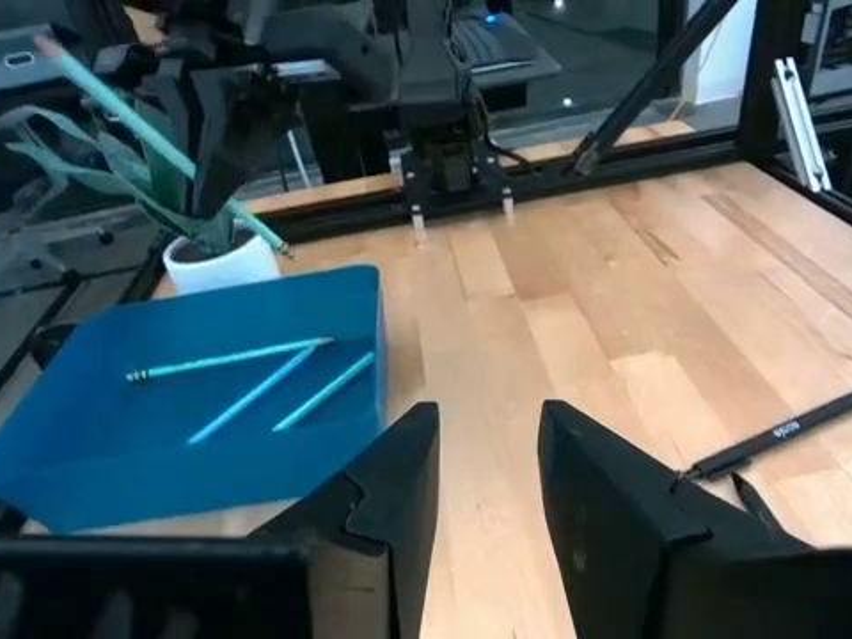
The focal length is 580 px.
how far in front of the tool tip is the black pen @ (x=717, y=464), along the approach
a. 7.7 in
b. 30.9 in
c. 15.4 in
a.
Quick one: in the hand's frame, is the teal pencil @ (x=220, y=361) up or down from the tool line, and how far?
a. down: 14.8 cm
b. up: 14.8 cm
a.
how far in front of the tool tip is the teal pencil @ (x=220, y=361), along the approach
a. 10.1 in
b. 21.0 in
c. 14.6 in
c.
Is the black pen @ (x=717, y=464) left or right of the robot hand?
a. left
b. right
b.
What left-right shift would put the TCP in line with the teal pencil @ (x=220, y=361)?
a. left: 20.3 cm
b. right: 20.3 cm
a.
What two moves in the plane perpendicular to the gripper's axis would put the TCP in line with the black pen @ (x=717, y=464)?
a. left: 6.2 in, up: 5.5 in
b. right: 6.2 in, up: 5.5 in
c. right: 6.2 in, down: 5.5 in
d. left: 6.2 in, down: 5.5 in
c.
